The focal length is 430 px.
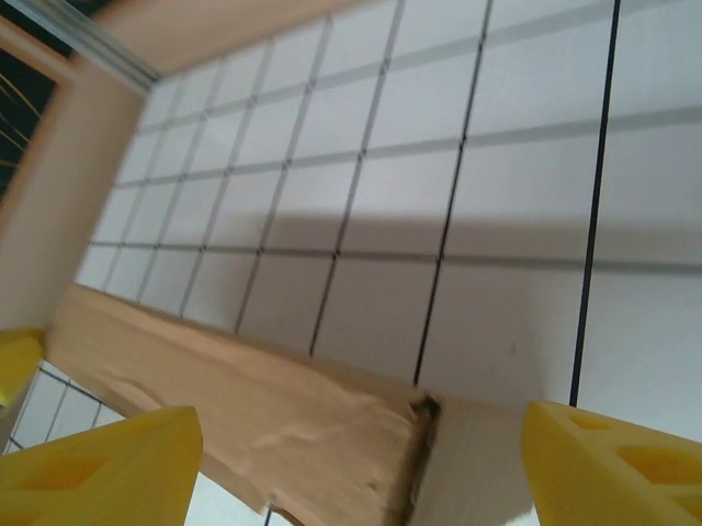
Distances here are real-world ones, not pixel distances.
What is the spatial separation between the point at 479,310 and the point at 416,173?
13.3 cm

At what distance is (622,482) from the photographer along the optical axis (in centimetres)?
6.0

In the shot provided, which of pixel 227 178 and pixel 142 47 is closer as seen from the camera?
pixel 227 178

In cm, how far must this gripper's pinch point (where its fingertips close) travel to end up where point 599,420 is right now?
4.6

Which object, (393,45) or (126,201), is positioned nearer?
(393,45)

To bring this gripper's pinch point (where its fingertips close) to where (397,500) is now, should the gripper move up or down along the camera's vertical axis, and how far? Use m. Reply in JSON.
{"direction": "down", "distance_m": 0.032}

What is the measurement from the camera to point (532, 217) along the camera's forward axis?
295mm

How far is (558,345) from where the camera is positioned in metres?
0.259

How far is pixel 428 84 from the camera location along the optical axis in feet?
1.275

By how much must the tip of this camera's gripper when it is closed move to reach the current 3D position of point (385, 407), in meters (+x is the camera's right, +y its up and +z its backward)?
(0.009, -0.008, -0.038)

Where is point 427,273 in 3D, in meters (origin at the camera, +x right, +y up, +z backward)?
(0.058, -0.004, -0.326)

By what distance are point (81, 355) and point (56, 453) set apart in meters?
0.215

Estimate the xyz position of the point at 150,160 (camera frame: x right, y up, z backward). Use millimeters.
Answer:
(-306, 164, -659)

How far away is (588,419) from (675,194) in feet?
0.774

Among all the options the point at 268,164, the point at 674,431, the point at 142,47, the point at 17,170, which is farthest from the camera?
the point at 142,47

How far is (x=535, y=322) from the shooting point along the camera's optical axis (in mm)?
271

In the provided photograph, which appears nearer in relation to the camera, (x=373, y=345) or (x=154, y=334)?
(x=154, y=334)

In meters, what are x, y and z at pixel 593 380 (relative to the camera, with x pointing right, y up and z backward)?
(0.138, -0.064, -0.243)

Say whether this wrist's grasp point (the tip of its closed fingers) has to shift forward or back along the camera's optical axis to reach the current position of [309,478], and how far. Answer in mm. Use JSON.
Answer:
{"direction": "forward", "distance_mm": 46}

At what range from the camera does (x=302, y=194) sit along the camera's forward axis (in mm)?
436

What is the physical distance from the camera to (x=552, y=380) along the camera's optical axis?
10.04 inches

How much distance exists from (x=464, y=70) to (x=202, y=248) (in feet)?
1.102

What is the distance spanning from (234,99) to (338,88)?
188mm

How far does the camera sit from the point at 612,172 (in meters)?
0.275

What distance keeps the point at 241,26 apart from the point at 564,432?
27.25 inches

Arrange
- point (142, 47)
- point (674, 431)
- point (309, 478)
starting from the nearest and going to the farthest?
point (309, 478) → point (674, 431) → point (142, 47)

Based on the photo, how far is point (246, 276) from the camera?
0.443m
